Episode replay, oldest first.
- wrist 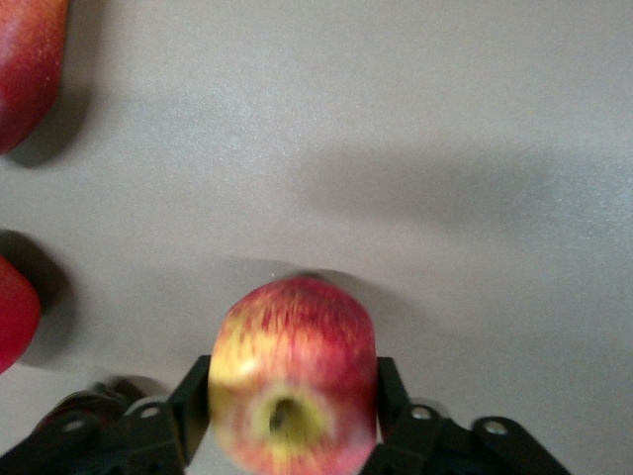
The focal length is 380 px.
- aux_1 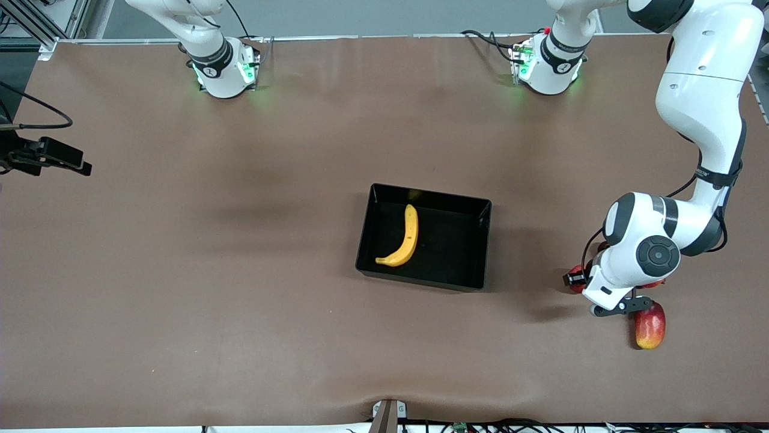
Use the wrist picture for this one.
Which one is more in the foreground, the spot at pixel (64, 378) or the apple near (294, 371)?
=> apple near (294, 371)
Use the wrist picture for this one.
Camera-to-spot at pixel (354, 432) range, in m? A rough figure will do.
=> 0.13
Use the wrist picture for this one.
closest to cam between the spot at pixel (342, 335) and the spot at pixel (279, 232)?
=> spot at pixel (342, 335)
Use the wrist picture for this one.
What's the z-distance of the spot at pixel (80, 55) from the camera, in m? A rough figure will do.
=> 0.18
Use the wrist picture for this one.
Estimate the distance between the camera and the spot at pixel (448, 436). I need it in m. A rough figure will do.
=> 0.11
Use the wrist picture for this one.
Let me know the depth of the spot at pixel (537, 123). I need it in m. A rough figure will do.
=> 0.16
